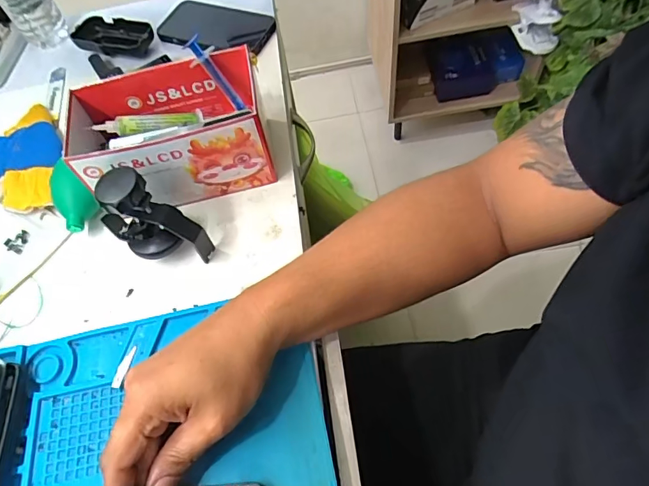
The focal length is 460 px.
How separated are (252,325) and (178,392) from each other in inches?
2.47

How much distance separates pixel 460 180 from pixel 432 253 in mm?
69

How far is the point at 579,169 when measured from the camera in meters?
0.312

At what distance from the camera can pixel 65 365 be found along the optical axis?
0.374 meters

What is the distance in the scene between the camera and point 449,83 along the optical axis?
50.04 inches

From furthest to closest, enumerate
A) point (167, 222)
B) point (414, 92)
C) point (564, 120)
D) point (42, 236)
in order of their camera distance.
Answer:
point (414, 92) > point (42, 236) > point (167, 222) > point (564, 120)

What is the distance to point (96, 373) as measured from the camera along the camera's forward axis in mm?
369

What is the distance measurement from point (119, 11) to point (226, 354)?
56.4cm

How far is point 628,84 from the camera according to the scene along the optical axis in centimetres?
26.1

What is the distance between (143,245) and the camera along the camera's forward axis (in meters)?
0.397

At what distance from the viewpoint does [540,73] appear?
1.185 meters

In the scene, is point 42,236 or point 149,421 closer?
point 149,421

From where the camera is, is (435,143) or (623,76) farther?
(435,143)

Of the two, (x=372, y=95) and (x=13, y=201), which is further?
(x=372, y=95)

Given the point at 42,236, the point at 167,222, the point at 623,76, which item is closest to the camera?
the point at 623,76

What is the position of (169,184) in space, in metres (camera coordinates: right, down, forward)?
(-0.147, -0.055, 0.423)

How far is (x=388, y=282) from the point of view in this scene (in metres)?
0.355

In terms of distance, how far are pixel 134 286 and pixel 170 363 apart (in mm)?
154

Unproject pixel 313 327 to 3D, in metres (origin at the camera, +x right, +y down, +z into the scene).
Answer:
(-0.009, 0.064, 0.341)

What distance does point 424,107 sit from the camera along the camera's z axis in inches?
51.95

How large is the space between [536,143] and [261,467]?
308mm

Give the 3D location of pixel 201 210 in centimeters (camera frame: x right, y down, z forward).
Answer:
(-12.4, -3.2, 45.2)

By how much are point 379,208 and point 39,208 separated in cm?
35.1
